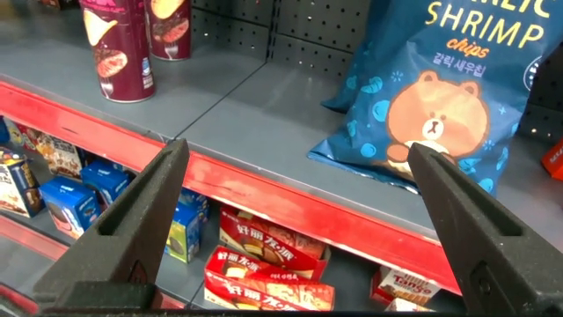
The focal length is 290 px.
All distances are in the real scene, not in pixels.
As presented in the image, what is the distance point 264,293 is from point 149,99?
0.37 m

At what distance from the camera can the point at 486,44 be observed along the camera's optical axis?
24.3cm

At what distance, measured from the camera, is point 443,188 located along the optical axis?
0.10 metres

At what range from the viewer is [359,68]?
0.37m

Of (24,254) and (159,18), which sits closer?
(159,18)

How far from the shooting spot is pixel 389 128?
0.904ft

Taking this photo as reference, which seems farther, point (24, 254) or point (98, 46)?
point (24, 254)

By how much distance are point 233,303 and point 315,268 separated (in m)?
0.17

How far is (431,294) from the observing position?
1.861 feet

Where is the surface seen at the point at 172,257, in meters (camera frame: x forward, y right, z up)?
(0.619, -0.233, -0.215)

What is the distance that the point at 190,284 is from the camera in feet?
1.92

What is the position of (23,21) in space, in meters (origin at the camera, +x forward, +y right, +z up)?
(0.496, -0.445, 0.236)

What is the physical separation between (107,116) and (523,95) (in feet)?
1.37

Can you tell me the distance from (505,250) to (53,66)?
0.52 metres

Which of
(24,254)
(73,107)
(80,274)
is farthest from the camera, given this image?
(24,254)

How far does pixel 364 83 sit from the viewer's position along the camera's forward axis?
293 mm

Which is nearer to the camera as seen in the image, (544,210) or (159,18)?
(544,210)

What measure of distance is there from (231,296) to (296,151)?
0.35 metres

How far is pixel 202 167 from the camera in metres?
0.30

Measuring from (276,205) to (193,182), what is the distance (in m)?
0.09

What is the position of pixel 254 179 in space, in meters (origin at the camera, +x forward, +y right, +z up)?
(0.294, -0.026, -0.022)

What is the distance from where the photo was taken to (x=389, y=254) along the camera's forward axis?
11.26 inches

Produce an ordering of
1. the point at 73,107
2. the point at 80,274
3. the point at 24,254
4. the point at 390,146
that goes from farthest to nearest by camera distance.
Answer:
the point at 24,254
the point at 73,107
the point at 390,146
the point at 80,274
